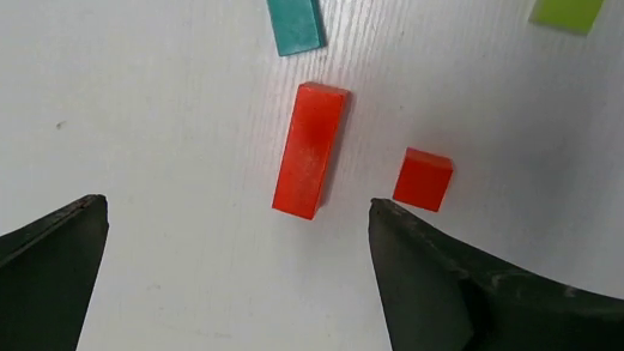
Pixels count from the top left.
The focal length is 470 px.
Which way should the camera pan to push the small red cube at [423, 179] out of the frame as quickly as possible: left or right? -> Left
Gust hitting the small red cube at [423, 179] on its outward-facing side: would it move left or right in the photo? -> Left
